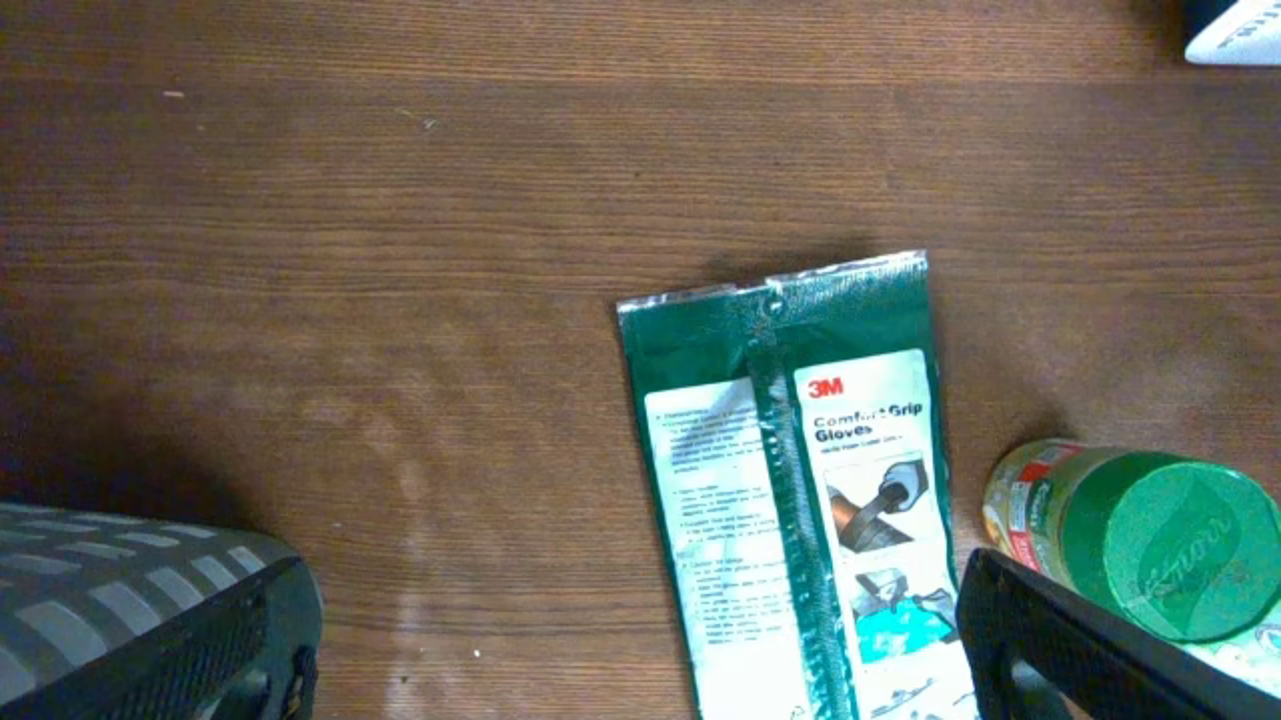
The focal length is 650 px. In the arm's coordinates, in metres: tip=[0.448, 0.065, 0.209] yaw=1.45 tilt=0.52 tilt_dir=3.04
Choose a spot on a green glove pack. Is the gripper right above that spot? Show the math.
Green glove pack: at (801, 503)
Where the gripper would land: (645, 460)
Gap right in the image ≈ 0.071 m
Gap up in the image ≈ -0.018 m
Image right, in the arm's axes = (cos(yaw), sin(yaw)) = (cos(1.45), sin(1.45)) = (0.121, 0.993)
Image up, in the arm's axes = (-sin(yaw), cos(yaw)) = (-0.993, 0.121)
Move = gap right * image right + gap up * image up = 0.071 * (0.121, 0.993) + (-0.018) * (-0.993, 0.121) = (0.026, 0.068) m
Target = tip + move = (0.448, 0.065) + (0.026, 0.068) = (0.474, 0.133) m
Distance to move = sqrt(0.026^2 + 0.068^2) = 0.073 m
Lined up (within 0.02 m)? 0.073 >= 0.02, so no
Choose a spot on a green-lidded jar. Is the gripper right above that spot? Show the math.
Green-lidded jar: at (1149, 541)
Where the gripper would land: (645, 460)
Gap right in the image ≈ 0.179 m
Gap up in the image ≈ -0.020 m
Image right, in the arm's axes = (cos(yaw), sin(yaw)) = (cos(1.45), sin(1.45)) = (0.121, 0.993)
Image up, in the arm's axes = (-sin(yaw), cos(yaw)) = (-0.993, 0.121)
Move = gap right * image right + gap up * image up = 0.179 * (0.121, 0.993) + (-0.020) * (-0.993, 0.121) = (0.042, 0.175) m
Target = tip + move = (0.448, 0.065) + (0.042, 0.175) = (0.490, 0.240) m
Distance to move = sqrt(0.042^2 + 0.175^2) = 0.180 m
Lined up (within 0.02 m)? 0.180 >= 0.02, so no
